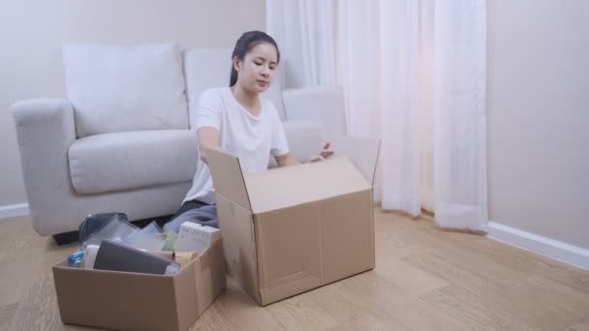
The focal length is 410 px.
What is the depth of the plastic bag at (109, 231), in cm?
120.9
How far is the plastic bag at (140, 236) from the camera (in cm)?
116.2
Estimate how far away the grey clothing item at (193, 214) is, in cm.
130.8
